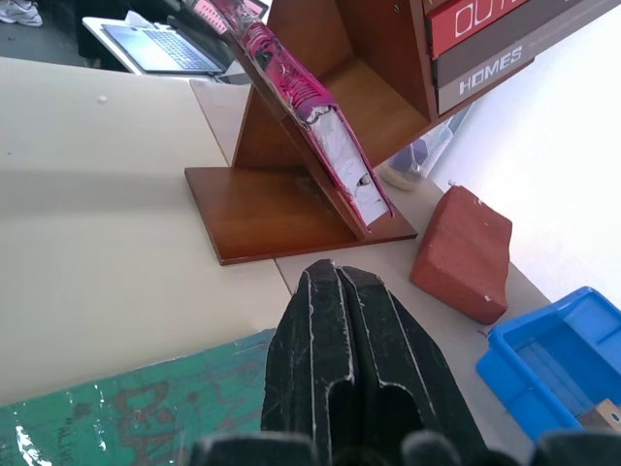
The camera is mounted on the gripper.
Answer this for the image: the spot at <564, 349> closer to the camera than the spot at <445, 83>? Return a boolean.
false
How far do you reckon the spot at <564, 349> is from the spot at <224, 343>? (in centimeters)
42.9 cm
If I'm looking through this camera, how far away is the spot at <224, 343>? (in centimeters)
33.0 cm
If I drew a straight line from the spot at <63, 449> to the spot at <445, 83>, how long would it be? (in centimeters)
38.3 cm
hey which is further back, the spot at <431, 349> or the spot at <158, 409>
the spot at <158, 409>
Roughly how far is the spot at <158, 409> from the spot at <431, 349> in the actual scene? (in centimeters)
24.6 cm
